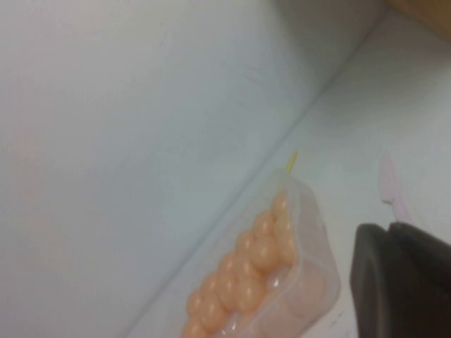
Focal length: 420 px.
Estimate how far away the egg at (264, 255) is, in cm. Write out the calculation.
Real size: about 4.4 cm
Edges: (264, 236), (264, 271)
Size in the image = 271 - 236 = 35 px
Distance = focal length * real size / size in the image = 420 * 4.4 / 35 = 52.8 cm
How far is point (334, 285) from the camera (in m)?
0.42
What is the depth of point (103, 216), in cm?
77.5
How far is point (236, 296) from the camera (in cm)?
54.5
